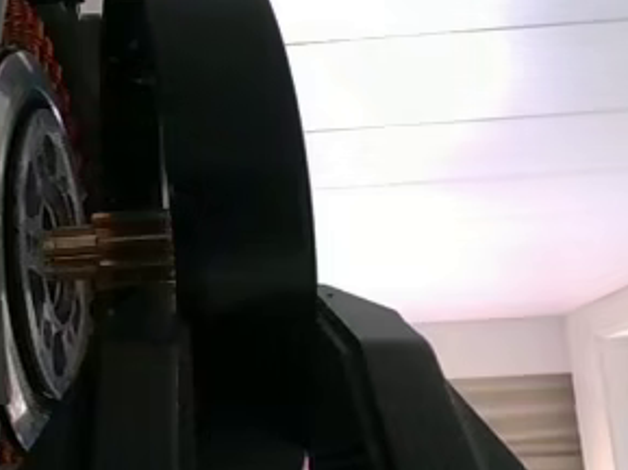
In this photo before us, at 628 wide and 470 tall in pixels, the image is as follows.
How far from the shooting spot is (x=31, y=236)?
114 millimetres

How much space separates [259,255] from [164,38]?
0.030 metres

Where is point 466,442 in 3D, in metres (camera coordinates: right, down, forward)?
(0.012, 0.017, 0.071)

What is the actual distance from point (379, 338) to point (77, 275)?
0.048 metres

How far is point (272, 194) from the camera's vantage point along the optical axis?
0.298 ft

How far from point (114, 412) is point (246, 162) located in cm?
3.3

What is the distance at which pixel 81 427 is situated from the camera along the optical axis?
0.233ft

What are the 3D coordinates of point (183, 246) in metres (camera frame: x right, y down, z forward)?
(-0.013, 0.001, 0.087)

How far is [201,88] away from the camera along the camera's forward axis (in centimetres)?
9.6

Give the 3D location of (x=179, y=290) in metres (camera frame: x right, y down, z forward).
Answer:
(-0.014, 0.006, 0.086)

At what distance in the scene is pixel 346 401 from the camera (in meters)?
0.077

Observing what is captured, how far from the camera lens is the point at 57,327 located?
120 millimetres

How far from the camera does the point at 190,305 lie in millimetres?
86

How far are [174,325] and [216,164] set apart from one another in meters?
0.018

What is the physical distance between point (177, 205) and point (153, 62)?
0.020 meters

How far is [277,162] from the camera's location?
0.303 ft

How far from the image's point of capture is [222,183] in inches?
3.54
